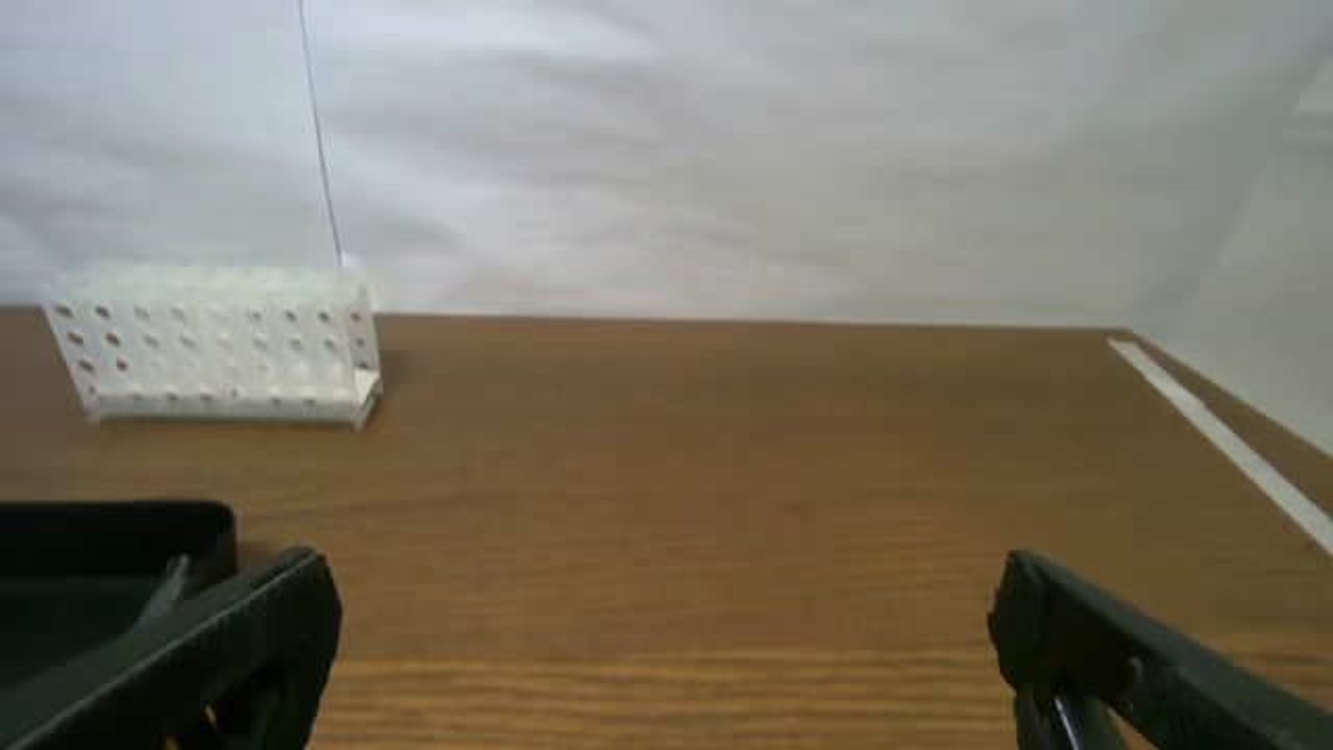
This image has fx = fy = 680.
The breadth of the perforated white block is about 10.0 centimeters.
